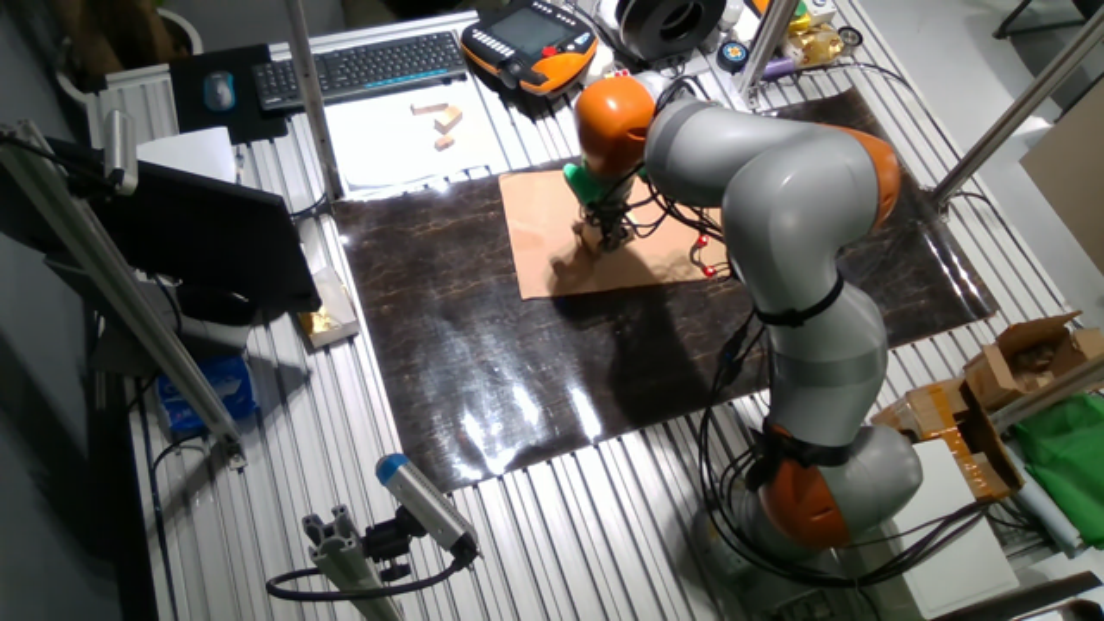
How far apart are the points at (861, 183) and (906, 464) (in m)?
0.38
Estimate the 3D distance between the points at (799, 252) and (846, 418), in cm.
22.0
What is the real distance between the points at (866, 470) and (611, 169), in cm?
57.3
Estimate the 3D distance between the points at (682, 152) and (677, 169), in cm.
2.3
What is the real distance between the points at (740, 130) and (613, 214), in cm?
45.1
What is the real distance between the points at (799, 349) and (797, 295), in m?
0.08
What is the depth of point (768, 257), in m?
0.84
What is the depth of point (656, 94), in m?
1.17
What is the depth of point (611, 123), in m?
1.12
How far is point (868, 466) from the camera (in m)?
0.96
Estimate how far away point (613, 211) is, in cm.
138.4
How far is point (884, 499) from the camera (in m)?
0.95
